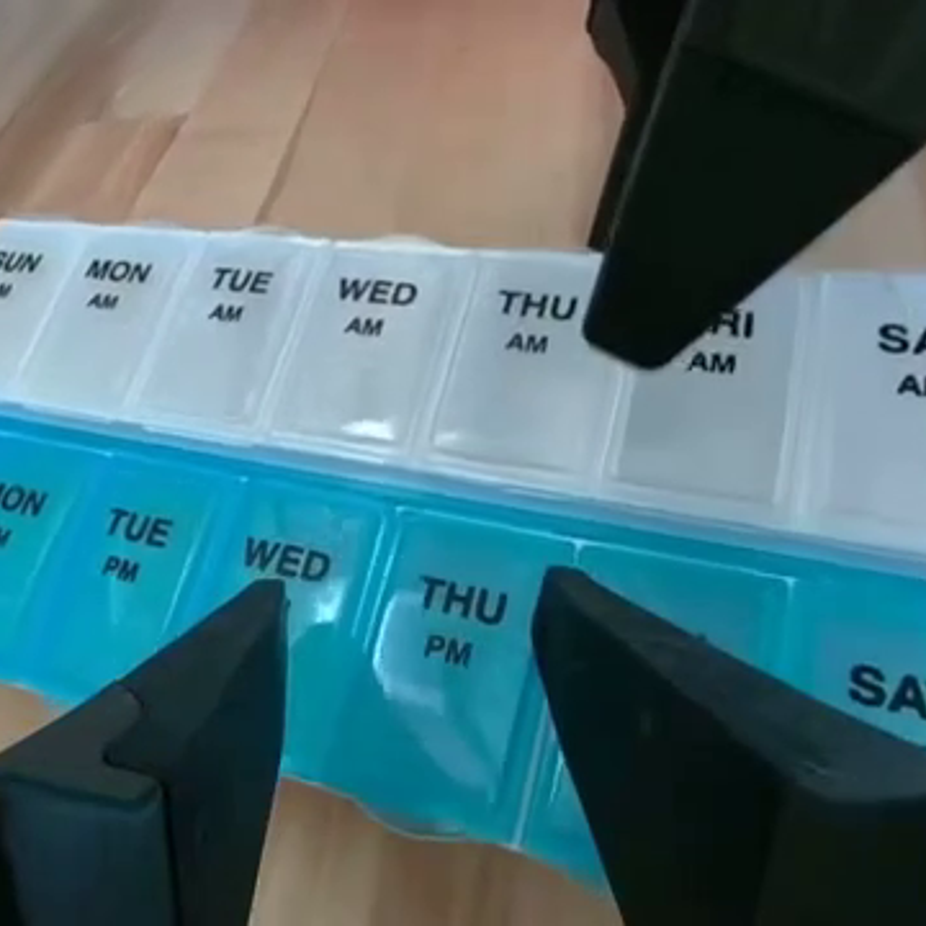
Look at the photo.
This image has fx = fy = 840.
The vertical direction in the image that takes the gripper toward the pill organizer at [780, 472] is up.
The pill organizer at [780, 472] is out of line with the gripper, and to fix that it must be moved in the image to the left.
